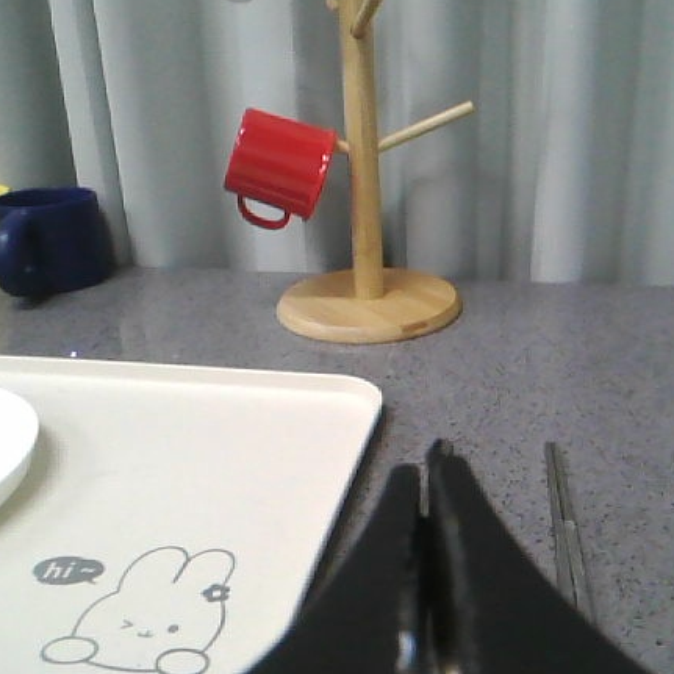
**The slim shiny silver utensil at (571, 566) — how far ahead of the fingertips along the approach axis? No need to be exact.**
Approximately 0.18 m

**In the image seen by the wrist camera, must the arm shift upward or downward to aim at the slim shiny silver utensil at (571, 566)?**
Down

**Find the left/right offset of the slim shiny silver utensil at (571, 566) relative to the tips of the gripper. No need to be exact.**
Right 0.07 m

